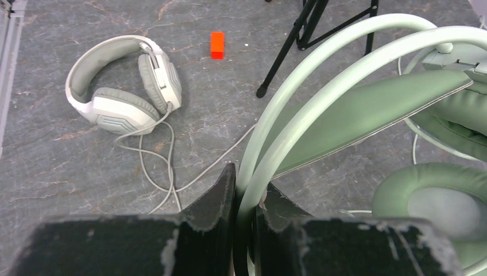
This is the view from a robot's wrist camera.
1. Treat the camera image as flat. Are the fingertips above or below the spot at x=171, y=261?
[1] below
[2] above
2
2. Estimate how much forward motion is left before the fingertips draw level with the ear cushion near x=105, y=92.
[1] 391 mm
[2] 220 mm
2
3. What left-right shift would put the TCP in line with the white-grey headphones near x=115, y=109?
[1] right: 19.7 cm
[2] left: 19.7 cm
2
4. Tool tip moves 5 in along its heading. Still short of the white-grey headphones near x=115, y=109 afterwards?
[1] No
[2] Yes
2
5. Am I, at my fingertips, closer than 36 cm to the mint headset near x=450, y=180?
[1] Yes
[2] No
1
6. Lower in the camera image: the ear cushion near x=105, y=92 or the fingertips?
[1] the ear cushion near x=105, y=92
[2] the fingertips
2
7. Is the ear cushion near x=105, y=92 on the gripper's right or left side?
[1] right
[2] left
2
